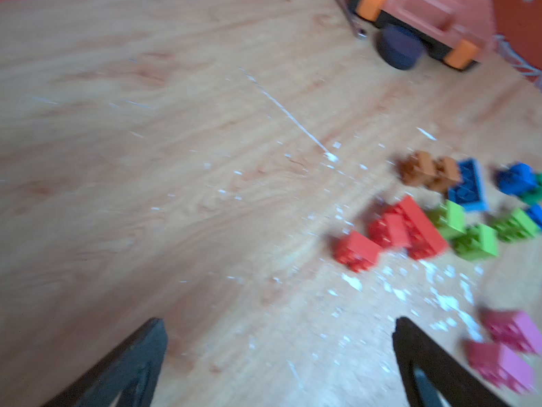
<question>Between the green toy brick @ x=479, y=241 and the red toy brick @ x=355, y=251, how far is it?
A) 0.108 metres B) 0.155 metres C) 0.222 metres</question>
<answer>B</answer>
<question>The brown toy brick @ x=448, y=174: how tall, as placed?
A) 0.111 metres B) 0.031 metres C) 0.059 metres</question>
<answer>B</answer>
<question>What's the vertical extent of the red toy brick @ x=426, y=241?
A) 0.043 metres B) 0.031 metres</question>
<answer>B</answer>
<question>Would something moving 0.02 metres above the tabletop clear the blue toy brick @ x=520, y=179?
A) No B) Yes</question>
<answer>A</answer>
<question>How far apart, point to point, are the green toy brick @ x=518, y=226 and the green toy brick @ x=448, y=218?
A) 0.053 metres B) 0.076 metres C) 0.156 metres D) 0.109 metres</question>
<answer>D</answer>
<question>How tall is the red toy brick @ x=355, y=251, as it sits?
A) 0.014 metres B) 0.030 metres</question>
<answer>B</answer>
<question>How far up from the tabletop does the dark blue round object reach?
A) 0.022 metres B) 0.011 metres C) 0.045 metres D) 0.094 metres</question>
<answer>A</answer>
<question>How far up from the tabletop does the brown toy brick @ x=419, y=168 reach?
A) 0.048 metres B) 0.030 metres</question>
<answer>B</answer>
